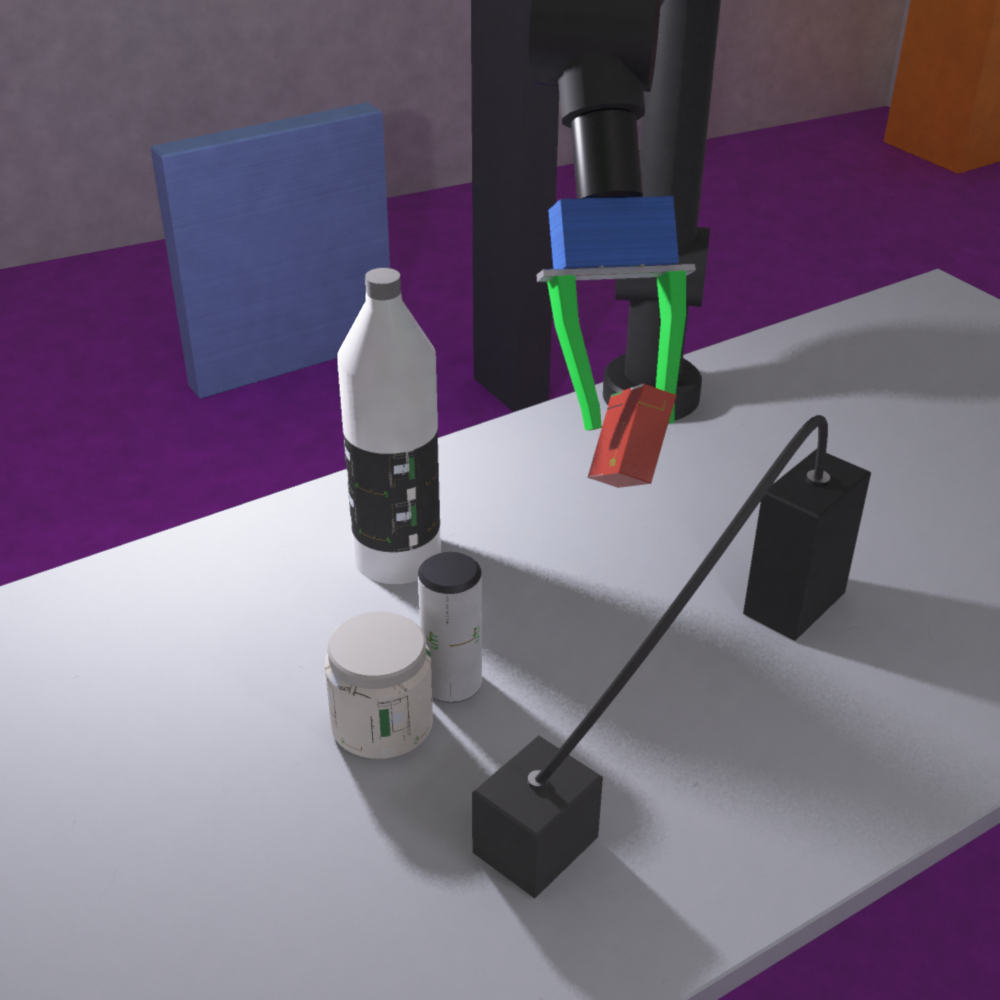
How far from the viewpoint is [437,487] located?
4.041ft

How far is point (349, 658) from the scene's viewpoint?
40.79 inches

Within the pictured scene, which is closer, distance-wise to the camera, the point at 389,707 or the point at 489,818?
the point at 489,818

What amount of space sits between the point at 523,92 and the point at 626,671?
5.618 feet

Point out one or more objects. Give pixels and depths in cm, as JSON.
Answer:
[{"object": "can", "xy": [452, 623], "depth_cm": 107.0}, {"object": "box", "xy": [632, 436], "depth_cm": 98.5}]

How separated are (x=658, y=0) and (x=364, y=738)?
0.64 m

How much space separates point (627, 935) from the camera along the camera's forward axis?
94.2 cm

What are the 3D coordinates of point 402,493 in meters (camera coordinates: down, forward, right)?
(-0.006, 1.196, -0.091)

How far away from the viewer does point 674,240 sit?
102.3 cm

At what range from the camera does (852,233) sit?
11.528ft

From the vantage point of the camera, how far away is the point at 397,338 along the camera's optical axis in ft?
3.67

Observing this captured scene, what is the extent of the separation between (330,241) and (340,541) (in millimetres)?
1600

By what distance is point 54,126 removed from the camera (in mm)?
3176

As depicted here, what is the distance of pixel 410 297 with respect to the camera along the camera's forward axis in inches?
125.89

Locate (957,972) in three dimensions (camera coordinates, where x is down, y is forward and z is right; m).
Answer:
(0.620, 1.688, 0.601)

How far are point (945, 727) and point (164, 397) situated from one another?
2.08 metres

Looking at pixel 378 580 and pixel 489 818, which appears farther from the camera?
pixel 378 580

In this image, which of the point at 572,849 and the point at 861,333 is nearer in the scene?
the point at 572,849
